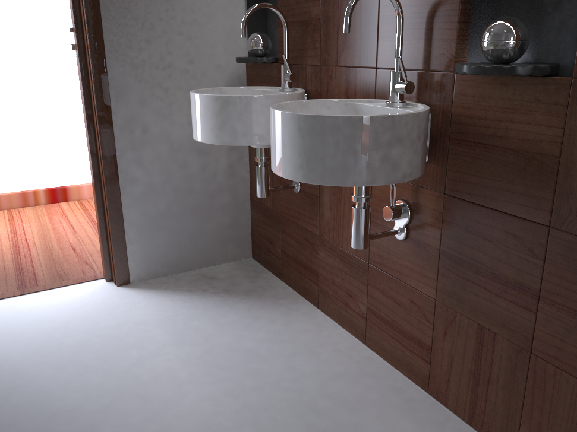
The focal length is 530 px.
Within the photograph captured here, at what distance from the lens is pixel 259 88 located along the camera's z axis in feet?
6.87

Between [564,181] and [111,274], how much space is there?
76.2 inches

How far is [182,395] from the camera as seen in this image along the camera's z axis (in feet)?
5.31

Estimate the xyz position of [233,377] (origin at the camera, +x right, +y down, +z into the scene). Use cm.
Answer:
(-18, 52, 170)

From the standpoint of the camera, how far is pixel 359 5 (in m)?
1.61

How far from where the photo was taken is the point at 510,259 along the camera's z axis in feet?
4.13

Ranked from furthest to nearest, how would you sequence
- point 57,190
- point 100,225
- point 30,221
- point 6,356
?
point 57,190, point 30,221, point 100,225, point 6,356

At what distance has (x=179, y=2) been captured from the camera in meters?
2.17

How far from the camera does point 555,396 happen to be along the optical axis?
1208mm

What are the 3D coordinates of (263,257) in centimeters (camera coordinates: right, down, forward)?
(-12, 20, 254)

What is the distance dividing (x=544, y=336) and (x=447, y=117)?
0.58 metres

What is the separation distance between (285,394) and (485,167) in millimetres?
894

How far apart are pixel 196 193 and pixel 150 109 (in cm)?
43

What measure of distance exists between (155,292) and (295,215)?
27.8 inches

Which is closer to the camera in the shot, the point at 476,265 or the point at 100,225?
the point at 476,265

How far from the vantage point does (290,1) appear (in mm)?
1956

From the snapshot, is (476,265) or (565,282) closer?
(565,282)

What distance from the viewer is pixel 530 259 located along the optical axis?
1.21 meters

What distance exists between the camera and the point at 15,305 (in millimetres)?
2198

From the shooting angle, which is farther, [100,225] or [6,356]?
[100,225]

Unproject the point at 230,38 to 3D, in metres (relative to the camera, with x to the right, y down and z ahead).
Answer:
(-0.25, -0.78, 2.31)

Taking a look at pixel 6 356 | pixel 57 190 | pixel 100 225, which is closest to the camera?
pixel 6 356

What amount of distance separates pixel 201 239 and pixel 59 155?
1651mm
